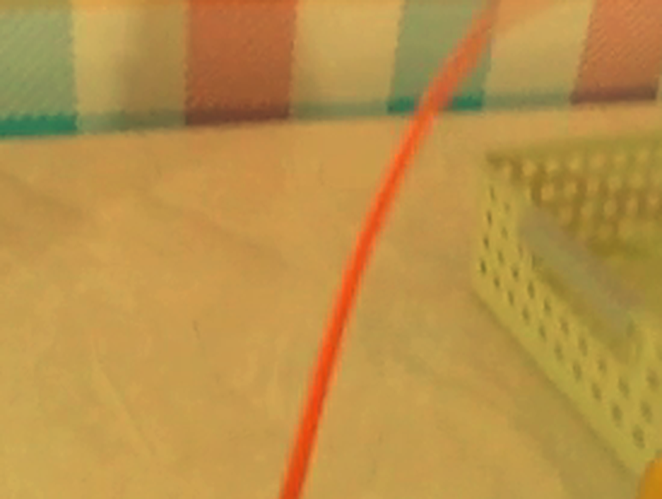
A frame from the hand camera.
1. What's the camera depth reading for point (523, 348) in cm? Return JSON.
{"result_cm": 50.3}
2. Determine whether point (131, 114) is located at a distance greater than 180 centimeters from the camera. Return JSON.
{"result": false}
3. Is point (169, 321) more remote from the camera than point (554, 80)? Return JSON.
{"result": false}
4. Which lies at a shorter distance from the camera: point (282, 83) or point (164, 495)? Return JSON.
{"result": "point (164, 495)"}
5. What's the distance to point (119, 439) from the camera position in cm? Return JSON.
{"result_cm": 42.1}
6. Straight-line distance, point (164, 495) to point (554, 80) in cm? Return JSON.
{"result_cm": 57.7}
